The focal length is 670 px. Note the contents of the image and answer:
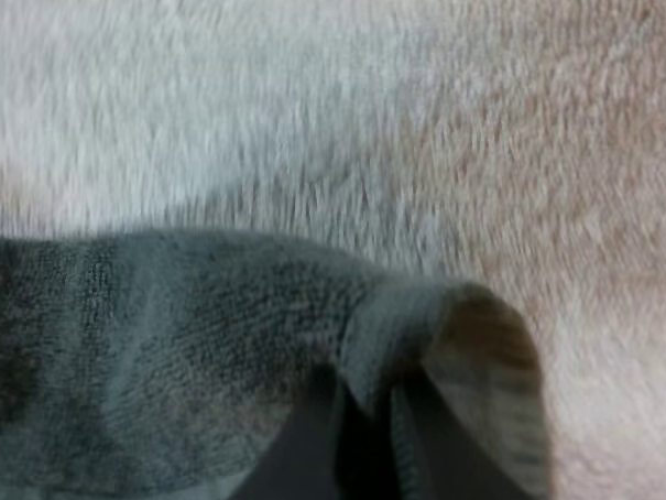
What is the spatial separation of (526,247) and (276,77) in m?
0.094

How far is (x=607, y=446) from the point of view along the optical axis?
0.206m

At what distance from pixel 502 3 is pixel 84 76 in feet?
0.459

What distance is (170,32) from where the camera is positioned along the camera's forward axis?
0.724 ft

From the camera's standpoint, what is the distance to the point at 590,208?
0.641ft

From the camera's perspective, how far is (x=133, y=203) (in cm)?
23.3

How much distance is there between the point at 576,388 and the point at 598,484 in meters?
0.031

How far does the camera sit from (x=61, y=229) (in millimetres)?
242

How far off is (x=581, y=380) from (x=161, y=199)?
148mm

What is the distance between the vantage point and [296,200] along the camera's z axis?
218mm

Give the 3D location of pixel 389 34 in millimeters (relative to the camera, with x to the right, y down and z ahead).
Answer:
(17, -65, 203)

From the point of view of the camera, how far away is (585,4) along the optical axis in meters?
0.189

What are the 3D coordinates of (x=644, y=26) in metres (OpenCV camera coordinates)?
(0.085, -0.061, 0.186)

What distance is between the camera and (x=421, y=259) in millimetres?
209

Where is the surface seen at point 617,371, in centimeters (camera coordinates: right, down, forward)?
(8.5, 3.6, 20.2)

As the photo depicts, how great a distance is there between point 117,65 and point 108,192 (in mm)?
43

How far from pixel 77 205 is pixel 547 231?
16.0 cm

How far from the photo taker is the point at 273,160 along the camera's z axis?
0.717ft
